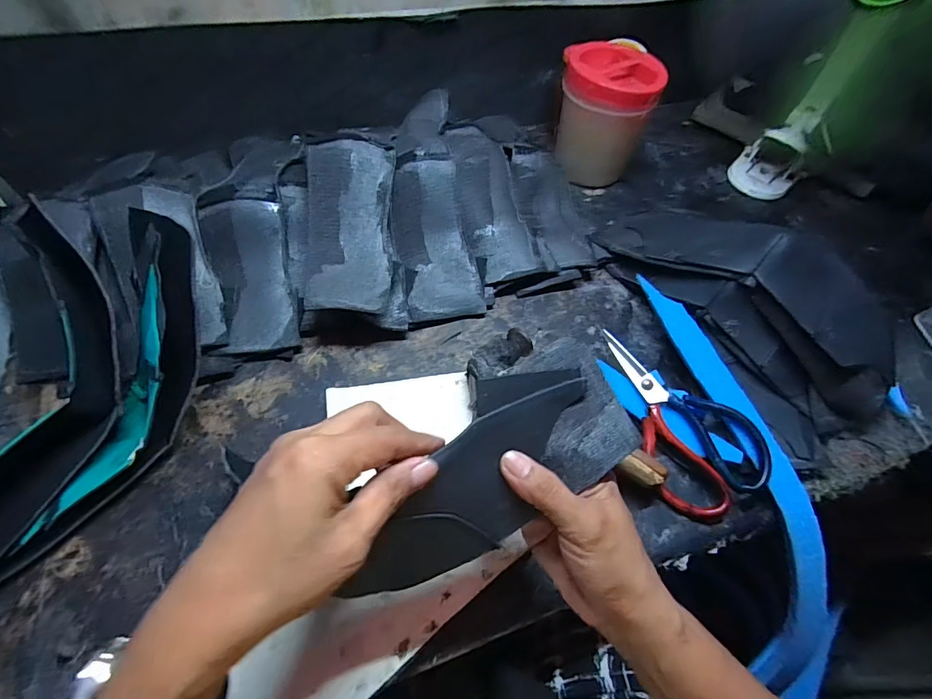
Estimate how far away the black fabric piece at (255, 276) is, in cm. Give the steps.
Endpoints: (237, 199), (262, 352)
Physical span ≈ 15.9 cm
Apparent span = √((262 − 237)² + (352 − 199)²) = 155 px
Focal length ≈ 440 px
Distance from the camera = focal length × physical span ÷ apparent span = 440 × 15.9 ÷ 155 = 45.1 cm
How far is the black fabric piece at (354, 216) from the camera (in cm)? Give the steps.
Endpoints: (350, 139), (346, 310)
Physical span ≈ 17.3 cm
Apparent span = √((350 − 346)² + (310 − 139)²) = 171 px
Distance from the camera = focal length × physical span ÷ apparent span = 440 × 17.3 ÷ 171 = 44.5 cm
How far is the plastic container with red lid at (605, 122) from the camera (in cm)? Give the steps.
Endpoints: (603, 41), (603, 187)
Physical span ≈ 19.8 cm
Apparent span = 187 − 41 = 146 px
Distance from the camera = focal length × physical span ÷ apparent span = 440 × 19.8 ÷ 146 = 59.7 cm
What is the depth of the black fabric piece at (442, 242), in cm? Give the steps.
Endpoints: (417, 160), (452, 318)
Physical span ≈ 17.8 cm
Apparent span = √((452 − 417)² + (318 − 160)²) = 162 px
Distance from the camera = focal length × physical span ÷ apparent span = 440 × 17.8 ÷ 162 = 48.3 cm
